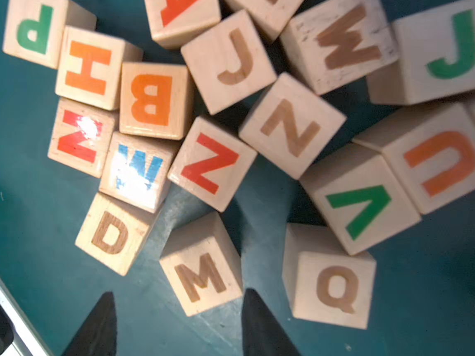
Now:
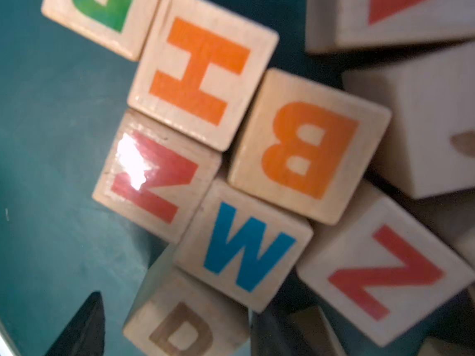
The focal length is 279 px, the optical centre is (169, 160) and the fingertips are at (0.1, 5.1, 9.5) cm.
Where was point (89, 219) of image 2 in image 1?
[58, 188]
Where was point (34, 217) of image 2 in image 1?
[20, 195]
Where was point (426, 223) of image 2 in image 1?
[226, 129]
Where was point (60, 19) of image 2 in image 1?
[13, 53]
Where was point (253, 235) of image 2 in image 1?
[140, 161]
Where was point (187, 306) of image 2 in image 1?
[109, 213]
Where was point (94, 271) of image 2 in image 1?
[66, 226]
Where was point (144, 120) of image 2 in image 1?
[69, 102]
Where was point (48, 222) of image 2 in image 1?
[30, 196]
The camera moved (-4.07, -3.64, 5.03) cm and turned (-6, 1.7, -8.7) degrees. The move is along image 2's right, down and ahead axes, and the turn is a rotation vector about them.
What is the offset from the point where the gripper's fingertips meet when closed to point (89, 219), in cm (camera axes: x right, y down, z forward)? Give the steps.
Match in image 1: (58, 188)
Lens distortion: small
Corrected for the turn = (58, 188) rotated by (6, -1.7, 8.7) degrees = (48, 141)
Parallax in y = 141 - 219 = -78 px
Pixels from centre = 141 - 160 = -19 px
Depth = (focal length * move down - pixels from centre * move ahead) / parallax = (279 * (-3.64) - (-19) * 5.03) / (-78) = (-1015.56 - (-95.57)) / (-78) = -919.99 / (-78) = 11.8 cm
Right of the camera: about -3.4 cm
Down from the camera: about 2.3 cm
Offset = (right, down, depth) - fingertips = (-3.4, 2.3, 11.8) - (0.1, 5.1, 9.5) = (-3.5, -2.8, 2.3) cm
Would the fingertips close on that exact spot? no
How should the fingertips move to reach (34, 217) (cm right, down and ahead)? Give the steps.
Match in image 1: (20, 195)
Lens distortion: small
Corrected for the turn = (20, 195) rotated by (6, -1.7, 8.7) degrees = (8, 142)
Parallax in y = 142 - 217 = -75 px
Pixels from centre = 142 - 160 = -18 px
Depth = (focal length * move down - pixels from centre * move ahead) / parallax = (279 * (-3.64) - (-18) * 5.03) / (-75) = (-1015.56 - (-90.54)) / (-75) = -925.02 / (-75) = 12.3 cm
Right of the camera = (x - centre x) * depth / focal length = (34 - 169) * 12.3 / 279 = -6.0 cm
Down from the camera = (y - centre y) * depth / focal length = (217 - 160) * 12.3 / 279 = 2.5 cm
Offset = (right, down, depth) - fingertips = (-6.0, 2.5, 12.3) - (0.1, 5.1, 9.5) = (-6.1, -2.6, 2.8) cm
Would the fingertips close on that exact spot? no
